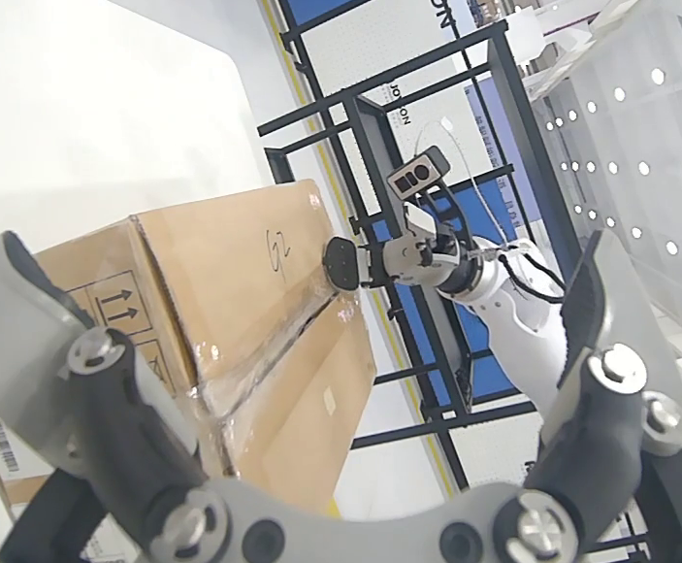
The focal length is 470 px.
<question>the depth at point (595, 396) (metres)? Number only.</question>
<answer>0.076</answer>
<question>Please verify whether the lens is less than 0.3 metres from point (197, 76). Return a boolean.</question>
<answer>false</answer>
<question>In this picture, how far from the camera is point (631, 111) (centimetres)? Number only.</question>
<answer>487.7</answer>
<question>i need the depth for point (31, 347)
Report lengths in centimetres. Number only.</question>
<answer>8.7</answer>
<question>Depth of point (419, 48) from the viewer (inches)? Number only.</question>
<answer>110.7</answer>
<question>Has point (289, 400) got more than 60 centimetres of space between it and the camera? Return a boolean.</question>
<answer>false</answer>
